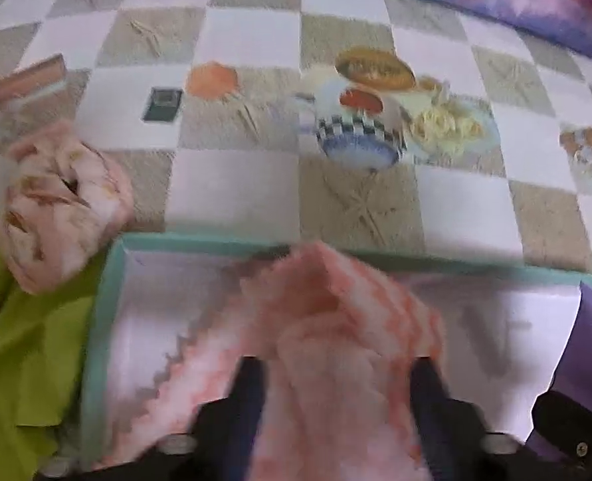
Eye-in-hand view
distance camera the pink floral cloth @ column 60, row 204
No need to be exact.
approximately 15 centimeters
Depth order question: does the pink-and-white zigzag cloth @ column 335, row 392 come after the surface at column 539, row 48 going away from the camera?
no
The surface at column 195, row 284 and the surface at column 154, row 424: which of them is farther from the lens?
the surface at column 195, row 284
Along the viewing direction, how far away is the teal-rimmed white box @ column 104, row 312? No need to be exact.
approximately 15 centimeters
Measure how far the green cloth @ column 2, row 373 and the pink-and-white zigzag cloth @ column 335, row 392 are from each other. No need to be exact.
approximately 15 centimeters
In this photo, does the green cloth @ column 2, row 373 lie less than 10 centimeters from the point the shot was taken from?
no
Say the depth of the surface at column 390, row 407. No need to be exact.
approximately 13 centimeters
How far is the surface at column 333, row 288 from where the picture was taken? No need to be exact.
approximately 14 centimeters
